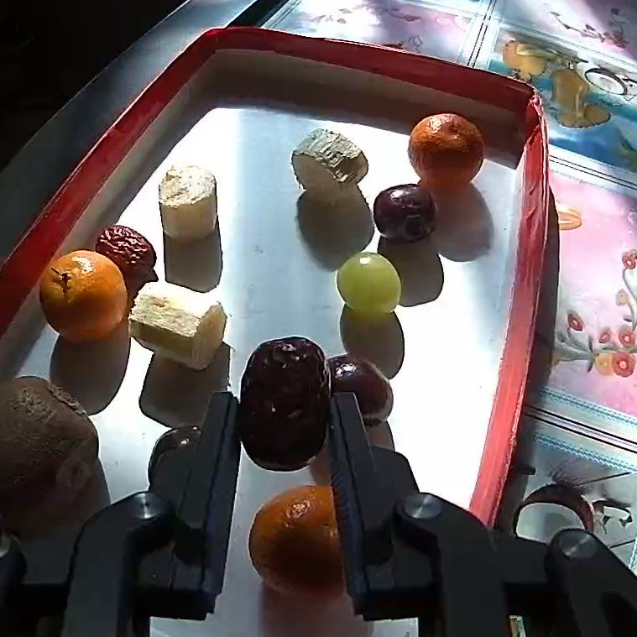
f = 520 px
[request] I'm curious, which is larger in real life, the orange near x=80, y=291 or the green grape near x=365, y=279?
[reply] The orange
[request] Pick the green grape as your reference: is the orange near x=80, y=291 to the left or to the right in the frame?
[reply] Left
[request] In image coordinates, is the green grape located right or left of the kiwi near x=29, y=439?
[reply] Right
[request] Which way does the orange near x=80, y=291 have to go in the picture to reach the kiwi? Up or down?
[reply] Down
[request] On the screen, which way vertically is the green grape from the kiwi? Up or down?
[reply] Up
